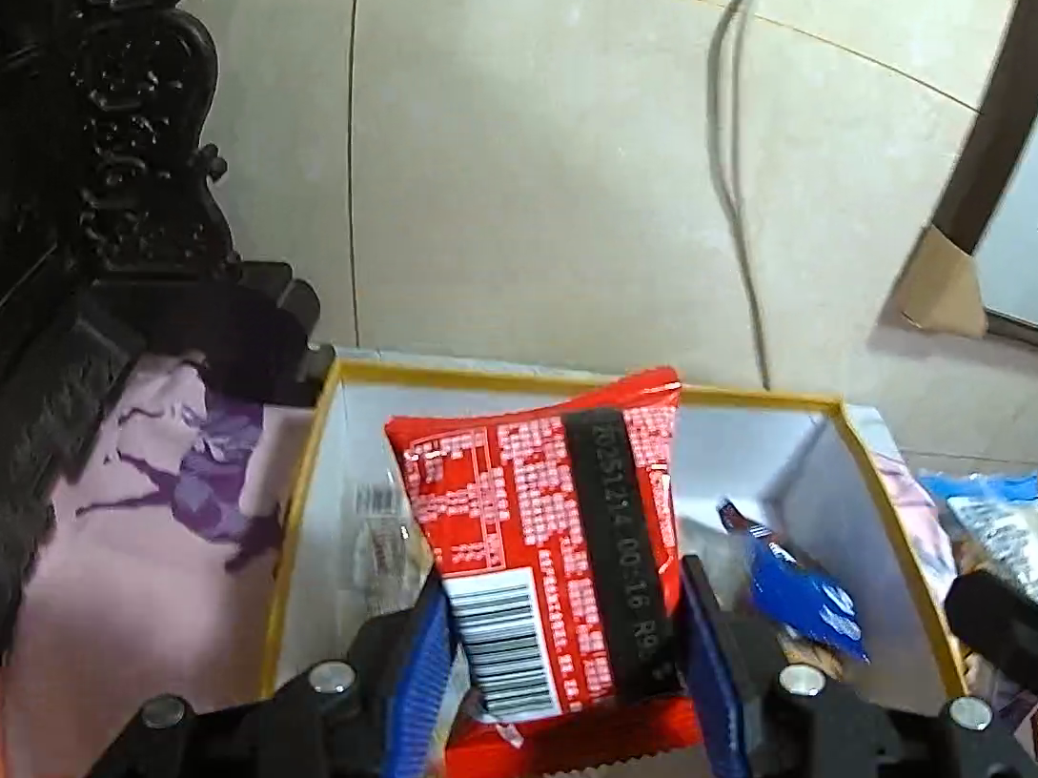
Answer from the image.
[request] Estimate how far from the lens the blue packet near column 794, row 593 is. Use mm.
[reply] The blue packet near column 794, row 593 lies at roughly 298 mm from the camera.
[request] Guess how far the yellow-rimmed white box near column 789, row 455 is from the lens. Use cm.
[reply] The estimated depth of the yellow-rimmed white box near column 789, row 455 from the camera is 40.0 cm.
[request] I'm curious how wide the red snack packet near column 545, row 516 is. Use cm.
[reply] The real width of the red snack packet near column 545, row 516 is roughly 4.5 cm.
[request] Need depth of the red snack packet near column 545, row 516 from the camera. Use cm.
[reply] The camera sees the red snack packet near column 545, row 516 at a depth of 10.9 cm.
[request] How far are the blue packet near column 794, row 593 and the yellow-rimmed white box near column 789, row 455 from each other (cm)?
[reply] The yellow-rimmed white box near column 789, row 455 lies at a distance from the blue packet near column 794, row 593 of about 12.9 cm.
